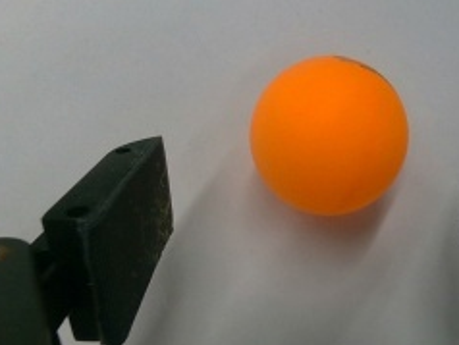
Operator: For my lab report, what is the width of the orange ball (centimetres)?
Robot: about 3.7 cm
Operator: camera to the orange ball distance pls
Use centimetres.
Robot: about 9.0 cm
